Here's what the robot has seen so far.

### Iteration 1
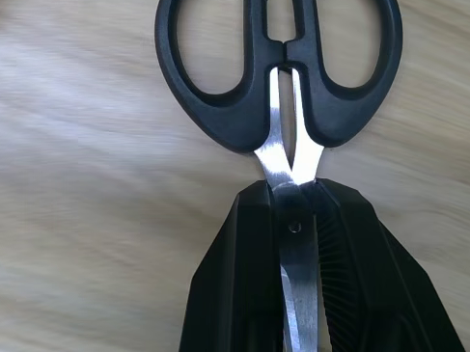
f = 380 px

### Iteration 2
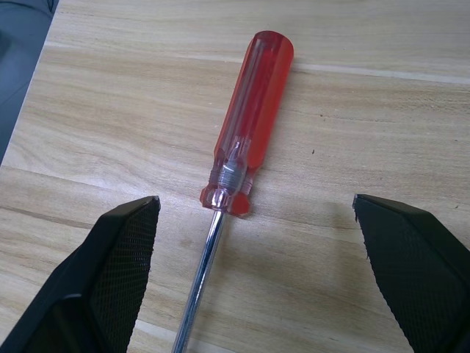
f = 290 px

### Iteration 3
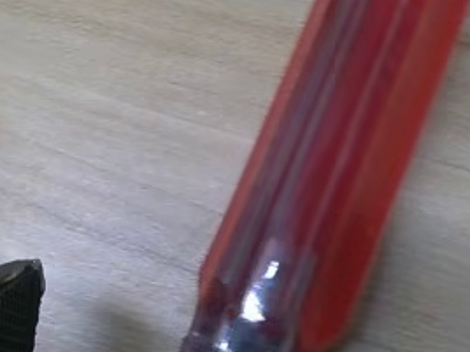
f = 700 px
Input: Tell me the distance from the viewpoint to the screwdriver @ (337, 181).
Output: The camera is 9.9cm from the screwdriver @ (337, 181).
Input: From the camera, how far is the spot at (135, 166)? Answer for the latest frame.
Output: 12.6cm from the camera.
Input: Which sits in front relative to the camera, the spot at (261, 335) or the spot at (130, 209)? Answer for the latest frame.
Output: The spot at (261, 335), it seems.
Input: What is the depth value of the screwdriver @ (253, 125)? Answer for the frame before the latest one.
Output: Approximately 12.8cm.
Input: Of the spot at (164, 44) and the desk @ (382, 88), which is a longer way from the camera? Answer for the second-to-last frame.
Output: The spot at (164, 44), by depth.
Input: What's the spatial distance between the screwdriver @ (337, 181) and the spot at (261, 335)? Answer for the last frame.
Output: I'd say 2.4cm.
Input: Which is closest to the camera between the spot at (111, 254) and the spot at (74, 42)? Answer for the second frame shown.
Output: Closer: the spot at (111, 254)
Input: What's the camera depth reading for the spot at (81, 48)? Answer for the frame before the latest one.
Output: Its depth is about 18.5cm.
